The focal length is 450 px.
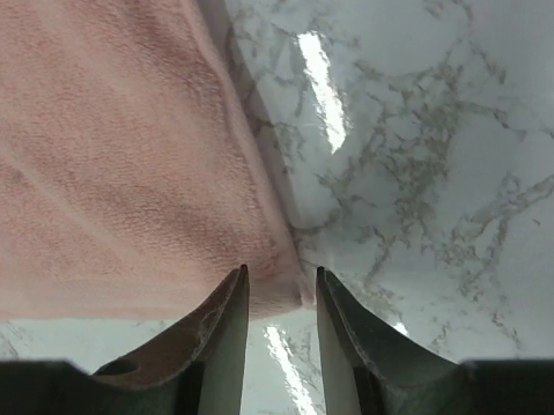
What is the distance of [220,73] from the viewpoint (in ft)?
0.457

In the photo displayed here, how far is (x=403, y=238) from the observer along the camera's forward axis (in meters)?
0.142

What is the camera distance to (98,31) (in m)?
0.144

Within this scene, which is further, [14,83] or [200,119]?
[14,83]

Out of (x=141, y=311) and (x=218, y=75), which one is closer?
(x=218, y=75)

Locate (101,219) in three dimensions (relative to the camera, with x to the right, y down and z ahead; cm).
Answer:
(-7.0, 0.5, 18.2)

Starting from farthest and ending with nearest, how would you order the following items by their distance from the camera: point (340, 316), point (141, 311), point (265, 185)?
point (141, 311), point (265, 185), point (340, 316)

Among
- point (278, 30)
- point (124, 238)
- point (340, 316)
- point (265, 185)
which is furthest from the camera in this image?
point (124, 238)

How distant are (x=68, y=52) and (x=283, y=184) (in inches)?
3.34

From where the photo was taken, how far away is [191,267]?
17.5cm

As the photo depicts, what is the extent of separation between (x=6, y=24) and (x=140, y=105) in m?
0.057

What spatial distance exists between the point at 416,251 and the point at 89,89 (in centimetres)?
12.3

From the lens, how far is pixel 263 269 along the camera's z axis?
16.5cm

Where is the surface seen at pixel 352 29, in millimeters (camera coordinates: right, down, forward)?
(20, -48, 121)

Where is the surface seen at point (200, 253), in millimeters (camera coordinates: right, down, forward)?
(-29, 17, 170)

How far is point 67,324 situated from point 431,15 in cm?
23.4

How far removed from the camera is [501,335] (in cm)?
14.3

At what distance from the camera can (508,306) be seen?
0.137 meters

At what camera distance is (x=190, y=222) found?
16.6 cm

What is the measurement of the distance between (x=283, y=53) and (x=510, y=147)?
0.068 metres

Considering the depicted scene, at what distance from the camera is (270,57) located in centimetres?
13.4
